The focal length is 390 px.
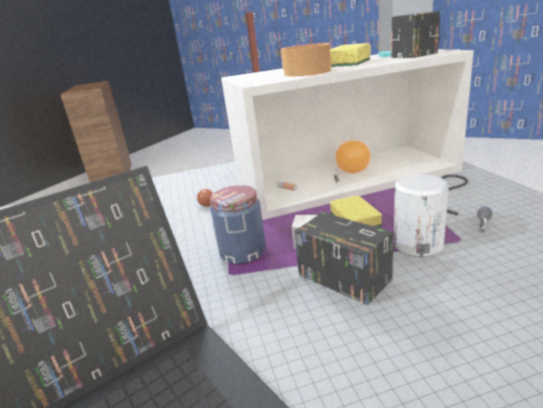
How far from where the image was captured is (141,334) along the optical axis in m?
0.450

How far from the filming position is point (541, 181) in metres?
2.403

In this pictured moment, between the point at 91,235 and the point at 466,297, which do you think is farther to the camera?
the point at 466,297

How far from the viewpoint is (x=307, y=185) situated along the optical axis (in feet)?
2.798

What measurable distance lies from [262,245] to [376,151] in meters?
0.509

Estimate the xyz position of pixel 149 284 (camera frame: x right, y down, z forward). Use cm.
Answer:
(-14.5, 9.6, 45.9)

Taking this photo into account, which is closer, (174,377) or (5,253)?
(5,253)

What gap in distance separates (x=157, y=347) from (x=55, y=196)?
206 mm

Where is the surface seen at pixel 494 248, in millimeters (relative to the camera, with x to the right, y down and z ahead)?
(342, 68, 589)

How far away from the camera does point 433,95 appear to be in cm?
88.1

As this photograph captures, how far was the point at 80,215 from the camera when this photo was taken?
0.426m

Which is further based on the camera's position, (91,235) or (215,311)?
(215,311)

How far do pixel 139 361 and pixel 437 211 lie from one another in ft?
1.443

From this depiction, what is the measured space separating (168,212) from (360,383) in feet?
1.871

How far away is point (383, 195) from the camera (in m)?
0.803

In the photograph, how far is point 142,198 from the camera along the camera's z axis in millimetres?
462

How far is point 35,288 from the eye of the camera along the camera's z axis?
0.399m
